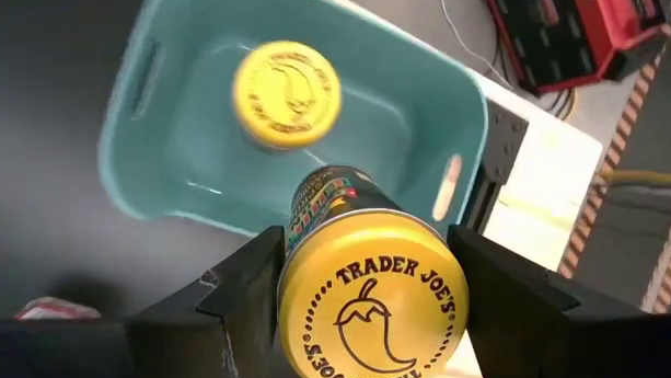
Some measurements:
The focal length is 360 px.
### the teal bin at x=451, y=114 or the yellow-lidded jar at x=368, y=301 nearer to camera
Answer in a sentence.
The closer one is the yellow-lidded jar.

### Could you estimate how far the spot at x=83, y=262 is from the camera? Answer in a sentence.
The depth is 25.0 centimetres.

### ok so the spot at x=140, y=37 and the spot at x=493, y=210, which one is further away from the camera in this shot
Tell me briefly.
The spot at x=493, y=210.

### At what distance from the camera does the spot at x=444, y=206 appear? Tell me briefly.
Somewhere near 23.7 centimetres.

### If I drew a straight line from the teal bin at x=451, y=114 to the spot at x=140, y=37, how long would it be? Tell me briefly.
Roughly 19.4 centimetres.

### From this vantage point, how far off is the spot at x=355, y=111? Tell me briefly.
28.4 centimetres from the camera.

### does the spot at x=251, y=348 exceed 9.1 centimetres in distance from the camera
no

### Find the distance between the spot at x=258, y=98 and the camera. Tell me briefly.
About 16.6 centimetres.

